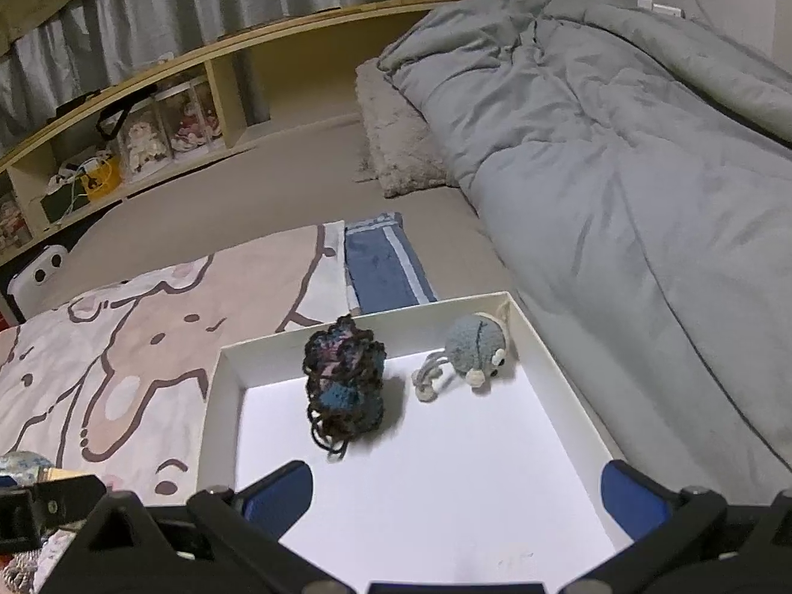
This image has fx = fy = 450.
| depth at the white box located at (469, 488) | 12.2 inches |
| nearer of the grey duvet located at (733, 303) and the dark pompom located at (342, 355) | The grey duvet |
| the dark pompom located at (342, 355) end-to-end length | 4.3 inches |
